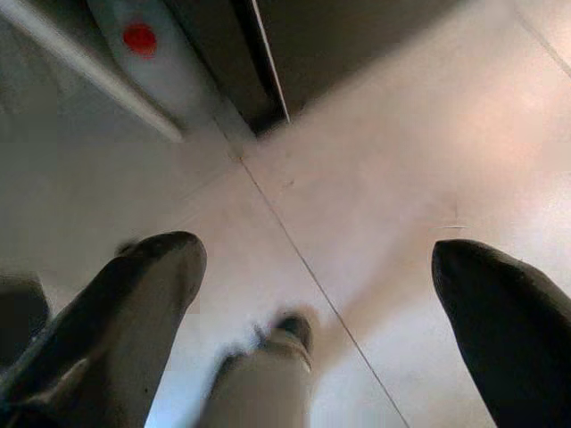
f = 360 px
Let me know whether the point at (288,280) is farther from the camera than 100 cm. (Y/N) N.
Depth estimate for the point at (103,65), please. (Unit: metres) Approx. 0.463 m.
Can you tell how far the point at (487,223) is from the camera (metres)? Approx. 0.610 m.
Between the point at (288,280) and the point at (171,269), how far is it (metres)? Approx. 0.575 m.
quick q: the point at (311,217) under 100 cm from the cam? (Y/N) Y.
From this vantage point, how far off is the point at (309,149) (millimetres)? Approx. 664 mm.
